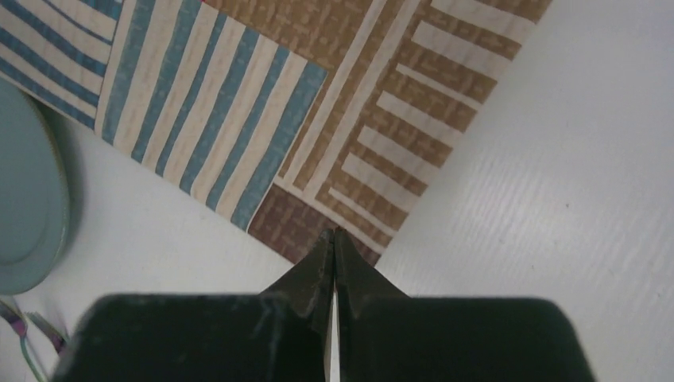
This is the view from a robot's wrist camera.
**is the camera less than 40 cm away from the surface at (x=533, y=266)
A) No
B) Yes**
B) Yes

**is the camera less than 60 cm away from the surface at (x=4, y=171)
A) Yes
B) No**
A) Yes

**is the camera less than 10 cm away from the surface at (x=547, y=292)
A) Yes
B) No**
B) No

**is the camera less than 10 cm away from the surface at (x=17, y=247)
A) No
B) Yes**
A) No

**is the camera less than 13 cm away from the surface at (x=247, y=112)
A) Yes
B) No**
B) No

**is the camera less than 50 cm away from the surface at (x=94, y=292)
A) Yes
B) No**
A) Yes

